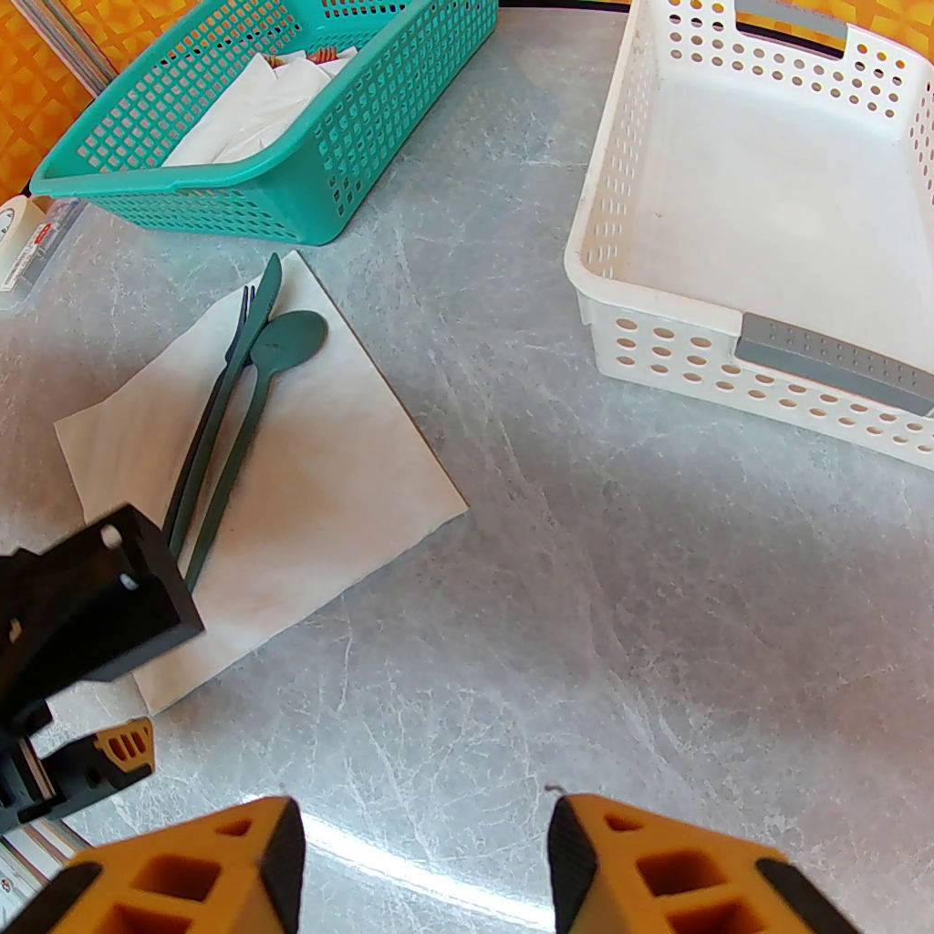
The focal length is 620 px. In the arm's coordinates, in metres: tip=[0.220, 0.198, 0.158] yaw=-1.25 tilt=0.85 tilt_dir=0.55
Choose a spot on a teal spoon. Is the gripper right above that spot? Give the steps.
Teal spoon: at (289, 342)
Going straight down, the gripper lands at: (520, 750)
Offset right in the picture ≈ -0.107 m
Offset up in the picture ≈ 0.203 m
Picture right, in the arm's axes = (cos(yaw), sin(yaw)) = (cos(-1.25), sin(-1.25)) = (0.315, -0.949)
Picture up, in the arm's axes = (-sin(yaw), cos(yaw)) = (0.949, 0.315)
Move = offset right × picture right + offset up × picture up = -0.107 × (0.315, -0.949) + 0.203 × (0.949, 0.315) = (0.159, 0.165) m
Goal = tip + move = (0.220, 0.198) + (0.159, 0.165) = (0.379, 0.363) m
Distance to move = √(0.159² + 0.165²) = 0.229 m
Lined up (within 0.02 m)? 0.229 ≥ 0.02, so no
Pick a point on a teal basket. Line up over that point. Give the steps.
Teal basket: at (297, 192)
Going straight down, the gripper lands at: (520, 750)
Offset right in the picture ≈ -0.086 m
Offset up in the picture ≈ 0.261 m
Picture right, in the arm's axes = (cos(yaw), sin(yaw)) = (cos(-1.25), sin(-1.25)) = (0.315, -0.949)
Picture up, in the arm's axes = (-sin(yaw), cos(yaw)) = (0.949, 0.315)
Move = offset right × picture right + offset up × picture up = -0.086 × (0.315, -0.949) + 0.261 × (0.949, 0.315) = (0.221, 0.164) m
Goal = tip + move = (0.220, 0.198) + (0.221, 0.164) = (0.441, 0.362) m
Distance to move = √(0.221² + 0.164²) = 0.275 m
Already lined up (within 0.02 m)? 0.275 ≥ 0.02, so no
